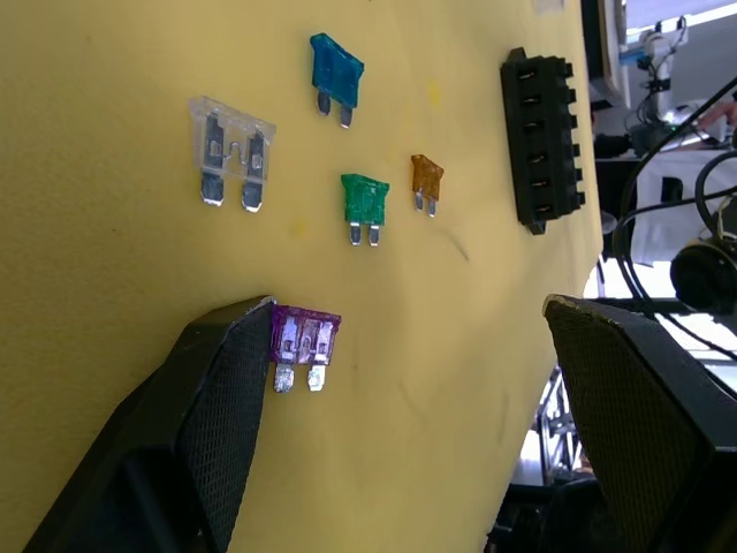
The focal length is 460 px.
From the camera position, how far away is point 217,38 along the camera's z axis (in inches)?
3.68

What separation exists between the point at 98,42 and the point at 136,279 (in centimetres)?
4.0

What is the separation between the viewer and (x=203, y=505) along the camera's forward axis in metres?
0.06

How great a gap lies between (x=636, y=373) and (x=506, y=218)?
0.629ft

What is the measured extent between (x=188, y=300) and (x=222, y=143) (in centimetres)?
3.2

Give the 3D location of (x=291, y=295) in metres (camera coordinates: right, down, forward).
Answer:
(-0.018, 0.006, 0.106)

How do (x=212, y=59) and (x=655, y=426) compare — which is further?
(x=212, y=59)

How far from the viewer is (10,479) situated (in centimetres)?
6.0

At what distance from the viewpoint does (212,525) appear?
0.210 ft

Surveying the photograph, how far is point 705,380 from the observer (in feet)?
0.21

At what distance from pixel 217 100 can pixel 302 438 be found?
0.249 feet

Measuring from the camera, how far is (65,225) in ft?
0.22

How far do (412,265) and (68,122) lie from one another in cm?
10.9

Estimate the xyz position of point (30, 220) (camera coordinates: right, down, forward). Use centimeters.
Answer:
(-4.9, -0.7, 6.4)

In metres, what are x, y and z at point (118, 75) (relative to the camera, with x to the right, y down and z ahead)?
(-0.043, -0.033, 0.076)

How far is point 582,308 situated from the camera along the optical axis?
0.295ft

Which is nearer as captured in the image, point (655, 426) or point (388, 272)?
point (655, 426)

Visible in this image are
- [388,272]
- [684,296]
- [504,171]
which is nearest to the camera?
[388,272]

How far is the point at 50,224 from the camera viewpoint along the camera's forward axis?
6.6 centimetres

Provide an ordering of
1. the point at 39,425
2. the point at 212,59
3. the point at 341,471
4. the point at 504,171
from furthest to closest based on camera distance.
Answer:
the point at 504,171 > the point at 341,471 > the point at 212,59 > the point at 39,425

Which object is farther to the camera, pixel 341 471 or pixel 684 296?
pixel 684 296

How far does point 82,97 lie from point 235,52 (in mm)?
37

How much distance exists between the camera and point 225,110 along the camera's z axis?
3.64 inches
